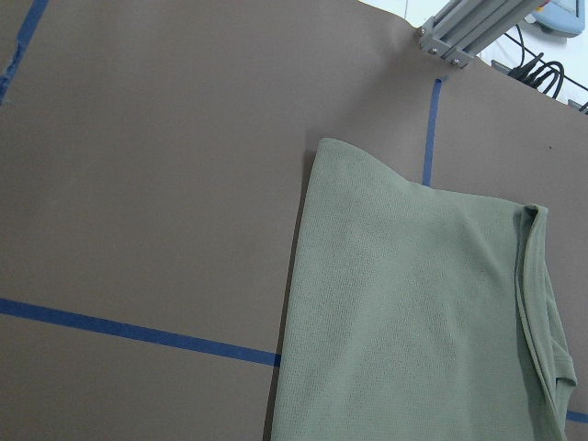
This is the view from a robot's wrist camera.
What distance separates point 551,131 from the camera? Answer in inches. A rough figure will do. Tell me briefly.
Point 551,131 is at a depth of 22 inches.
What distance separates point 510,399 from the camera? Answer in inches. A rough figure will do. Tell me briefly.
Point 510,399 is at a depth of 17 inches.
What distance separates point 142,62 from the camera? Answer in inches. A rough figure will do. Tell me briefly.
Point 142,62 is at a depth of 15 inches.
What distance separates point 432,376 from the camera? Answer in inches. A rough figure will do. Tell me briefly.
Point 432,376 is at a depth of 16 inches.
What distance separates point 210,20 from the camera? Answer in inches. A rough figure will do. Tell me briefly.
Point 210,20 is at a depth of 16 inches.
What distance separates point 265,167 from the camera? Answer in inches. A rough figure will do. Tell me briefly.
Point 265,167 is at a depth of 16 inches.
